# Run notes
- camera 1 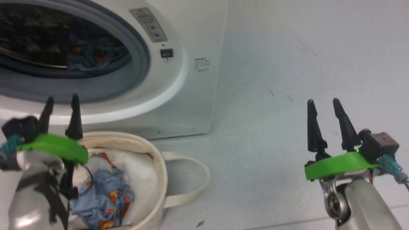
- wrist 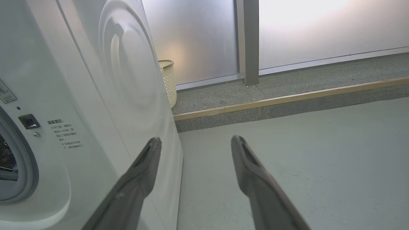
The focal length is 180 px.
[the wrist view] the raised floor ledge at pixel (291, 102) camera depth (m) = 1.041
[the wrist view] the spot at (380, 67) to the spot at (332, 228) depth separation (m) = 0.630
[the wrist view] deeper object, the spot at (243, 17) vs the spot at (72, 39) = spot at (243, 17)
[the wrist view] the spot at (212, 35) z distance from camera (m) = 1.160
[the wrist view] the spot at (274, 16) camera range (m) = 1.133
